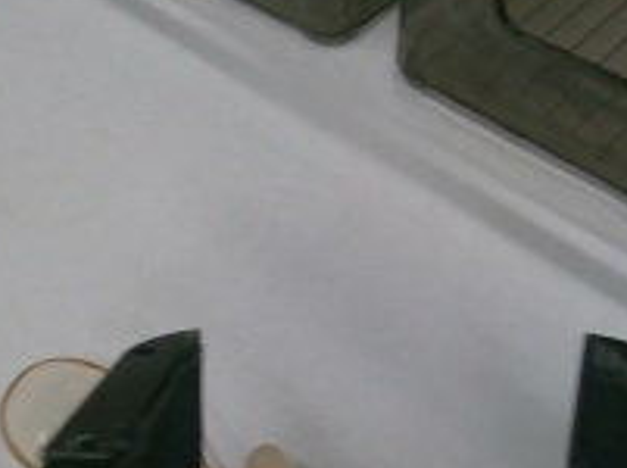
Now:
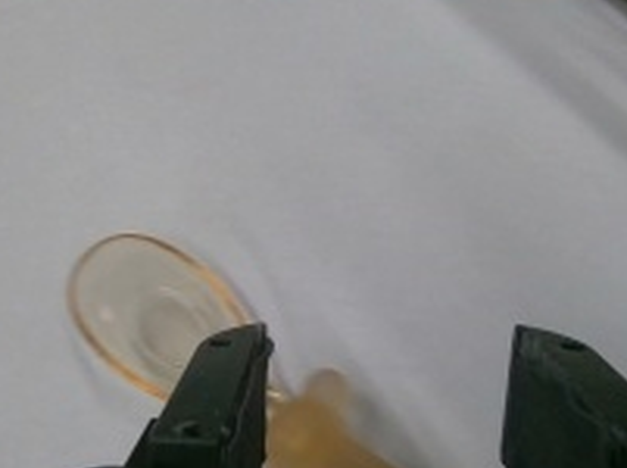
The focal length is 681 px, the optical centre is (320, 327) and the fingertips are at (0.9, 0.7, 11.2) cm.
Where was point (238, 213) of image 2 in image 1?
[150, 322]
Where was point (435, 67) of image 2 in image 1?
[298, 168]
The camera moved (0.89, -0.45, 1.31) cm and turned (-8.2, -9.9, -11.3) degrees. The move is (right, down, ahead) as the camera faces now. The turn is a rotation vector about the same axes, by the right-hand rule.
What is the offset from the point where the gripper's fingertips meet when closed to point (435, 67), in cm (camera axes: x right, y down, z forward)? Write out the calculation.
In image 1: (298, 168)
Lens distortion: small
Without the rotation = (298, 168) rotated by (8.2, 9.9, 11.3) degrees = (461, 69)
Disparity in x = 461 - 435 = 26 px
Pixels from centre = 461 - 320 = 141 px
Depth = (focal length * move right - pixels from centre * move ahead) / disparity = (681 * 0.89 - 141 * 1.31) / 26 = (606.09 - 184.71) / 26 = 421.38 / 26 = 16.2 cm
Right of the camera = (x - centre x) * depth / focal length = (435 - 320) * 16.2 / 681 = 2.7 cm
Down from the camera = (y - centre y) * depth / focal length = (67 - 327) * 16.2 / 681 = -6.2 cm
From the fingertips = (right, down, depth) - fingertips = (2.7, -6.2, 16.2) - (0.9, 0.7, 11.2) = (1.8, -6.9, 5.0) cm
If I closed now, would that point be between the fingertips? no
